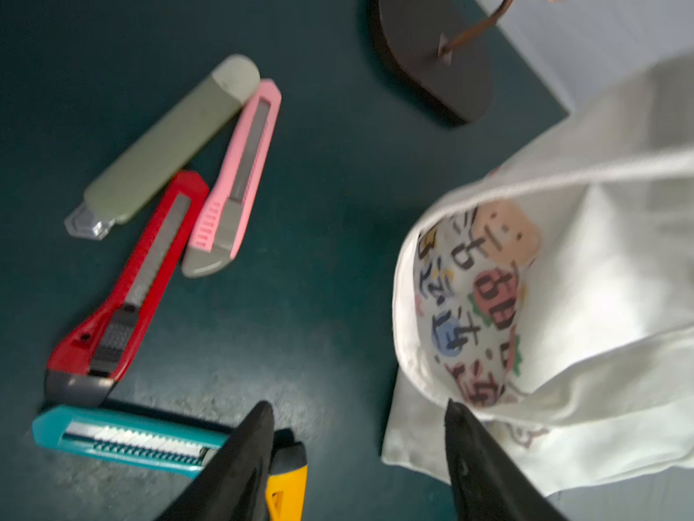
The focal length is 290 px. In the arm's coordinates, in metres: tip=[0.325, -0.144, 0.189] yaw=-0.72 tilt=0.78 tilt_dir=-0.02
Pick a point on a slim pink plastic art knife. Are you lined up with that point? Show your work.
Slim pink plastic art knife: at (241, 168)
Spot straight below the gripper: (228, 324)
Error right in the image ≈ 0.006 m
Error up in the image ≈ 0.114 m
Image right, in the arm's axes = (cos(yaw), sin(yaw)) = (cos(-0.72), sin(-0.72)) = (0.752, -0.659)
Image up, in the arm's axes = (-sin(yaw), cos(yaw)) = (0.659, 0.752)
Move = error right * image right + error up * image up = 0.006 * (0.752, -0.659) + 0.114 * (0.659, 0.752) = (0.080, 0.082) m
Goal = tip + move = (0.325, -0.144) + (0.080, 0.082) = (0.405, -0.062) m
Length of the move = sqrt(0.080^2 + 0.082^2) = 0.115 m
Lined up (within 0.02 m)? 0.115 >= 0.02, so no
